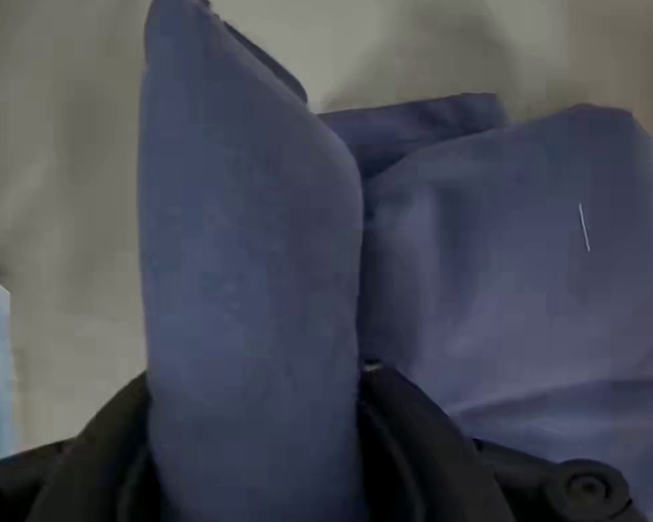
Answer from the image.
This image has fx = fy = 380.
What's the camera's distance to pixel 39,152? 18.5 cm
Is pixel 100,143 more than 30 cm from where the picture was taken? No
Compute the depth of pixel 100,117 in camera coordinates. 17.2 cm
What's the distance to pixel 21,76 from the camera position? 19.1 cm
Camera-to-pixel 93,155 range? 17.3 cm
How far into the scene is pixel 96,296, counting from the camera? 17.7 cm
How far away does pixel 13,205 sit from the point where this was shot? 19.2 cm
